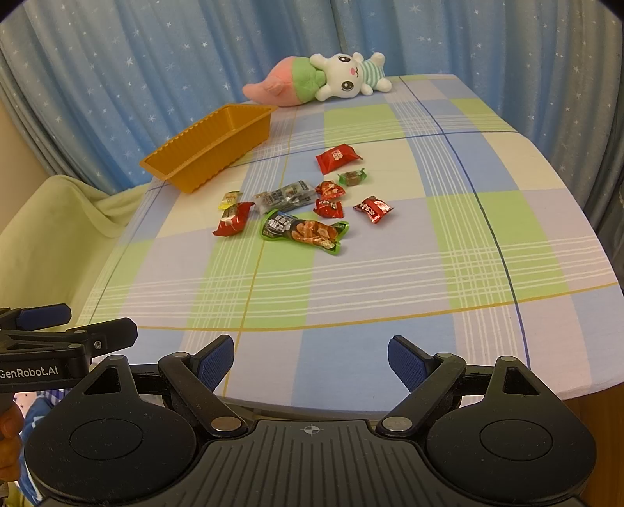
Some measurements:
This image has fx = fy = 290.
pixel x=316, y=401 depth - 9 inches
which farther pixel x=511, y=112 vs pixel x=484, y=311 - pixel x=511, y=112
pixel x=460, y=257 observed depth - 11 inches
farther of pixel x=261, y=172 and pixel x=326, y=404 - pixel x=261, y=172
